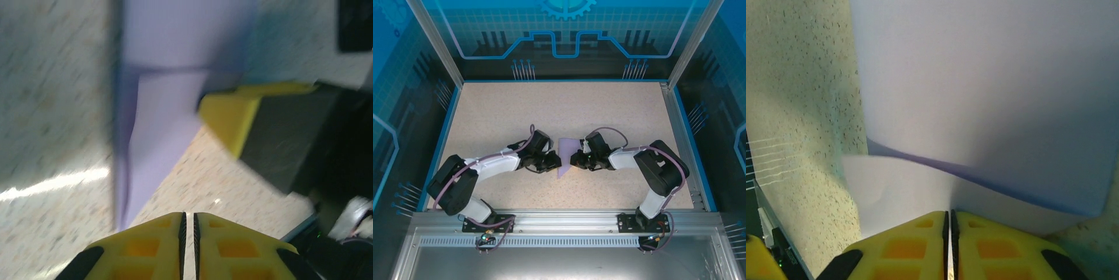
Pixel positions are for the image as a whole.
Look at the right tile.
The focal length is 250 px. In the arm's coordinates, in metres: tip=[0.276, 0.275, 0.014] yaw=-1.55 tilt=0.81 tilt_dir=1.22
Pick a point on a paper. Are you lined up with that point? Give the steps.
Paper: pixel (997, 70)
Going straight down, the gripper lands at: (961, 216)
Gap right in the image ≈ 0.015 m
Gap up in the image ≈ 0.055 m
Image right, in the arm's axes = (cos(yaw), sin(yaw)) = (cos(-1.55), sin(-1.55)) = (0.021, -1.000)
Image up, in the arm's axes = (-sin(yaw), cos(yaw)) = (1.000, 0.021)
Move = gap right × image right + gap up × image up = 0.015 × (0.021, -1.000) + 0.055 × (1.000, 0.021) = (0.055, -0.014) m
New position = tip + move = (0.276, 0.275) + (0.055, -0.014) = (0.331, 0.261) m
Length of the move = √(0.055² + (-0.014)²) = 0.057 m
Lined up (within 0.02 m)? 0.057 ≥ 0.02, so no
